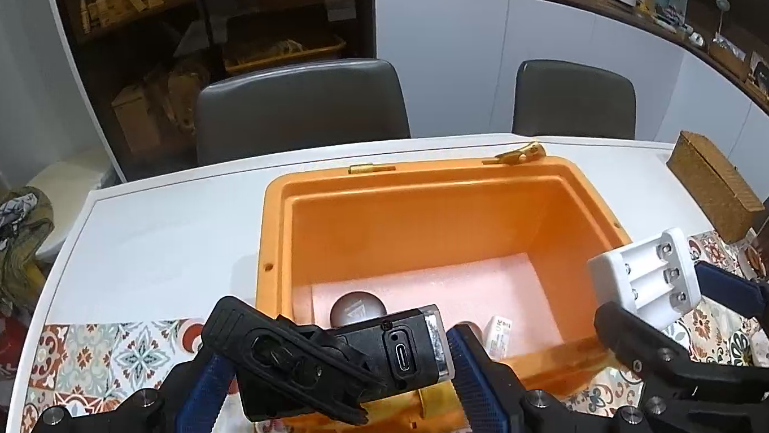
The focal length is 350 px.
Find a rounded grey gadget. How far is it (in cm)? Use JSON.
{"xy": [353, 308], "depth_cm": 31.8}
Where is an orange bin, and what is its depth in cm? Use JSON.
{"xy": [525, 226], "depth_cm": 33.4}
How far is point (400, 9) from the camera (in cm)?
71.4
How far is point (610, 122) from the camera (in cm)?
57.5
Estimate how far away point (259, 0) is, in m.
1.060
